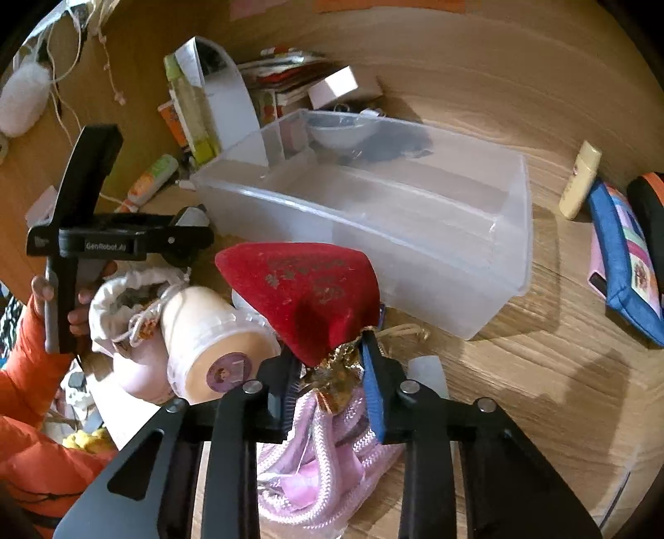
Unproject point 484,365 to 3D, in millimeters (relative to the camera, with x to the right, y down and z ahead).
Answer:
(105, 61, 142)

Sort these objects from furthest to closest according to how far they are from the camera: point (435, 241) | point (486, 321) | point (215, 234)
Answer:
point (215, 234)
point (435, 241)
point (486, 321)

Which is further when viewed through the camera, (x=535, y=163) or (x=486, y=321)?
(x=535, y=163)

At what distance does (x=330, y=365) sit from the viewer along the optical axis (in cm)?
10.3

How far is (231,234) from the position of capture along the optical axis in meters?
0.253

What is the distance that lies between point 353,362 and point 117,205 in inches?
18.77

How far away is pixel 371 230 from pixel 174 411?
0.117 metres

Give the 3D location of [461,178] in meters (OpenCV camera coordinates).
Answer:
(0.133, -0.098, 0.220)

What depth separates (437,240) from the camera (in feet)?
0.693

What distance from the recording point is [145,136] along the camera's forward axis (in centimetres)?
32.1

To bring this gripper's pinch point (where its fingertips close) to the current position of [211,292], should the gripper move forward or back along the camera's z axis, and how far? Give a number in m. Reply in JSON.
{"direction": "forward", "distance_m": 0.026}

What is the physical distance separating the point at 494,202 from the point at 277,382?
0.838ft

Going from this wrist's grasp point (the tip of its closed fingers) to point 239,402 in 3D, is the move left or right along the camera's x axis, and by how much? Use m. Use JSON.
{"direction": "left", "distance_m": 0.029}

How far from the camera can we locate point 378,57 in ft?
0.807

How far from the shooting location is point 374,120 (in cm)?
22.5

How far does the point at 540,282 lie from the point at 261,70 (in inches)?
14.94

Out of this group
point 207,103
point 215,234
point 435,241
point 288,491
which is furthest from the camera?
point 207,103

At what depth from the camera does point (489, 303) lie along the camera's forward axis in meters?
0.117

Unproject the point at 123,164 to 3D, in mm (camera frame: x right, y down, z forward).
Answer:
(-360, -194, 310)

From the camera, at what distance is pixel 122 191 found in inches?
12.89

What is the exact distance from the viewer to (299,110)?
0.856ft

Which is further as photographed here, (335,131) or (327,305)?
(335,131)

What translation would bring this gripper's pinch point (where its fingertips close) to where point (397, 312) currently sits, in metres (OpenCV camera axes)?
(0.048, -0.010, 0.049)

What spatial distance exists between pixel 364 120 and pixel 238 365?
9.89 inches

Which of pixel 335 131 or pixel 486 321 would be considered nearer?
pixel 486 321

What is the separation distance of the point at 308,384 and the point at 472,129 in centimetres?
34.5

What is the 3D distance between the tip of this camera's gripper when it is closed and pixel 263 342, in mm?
36
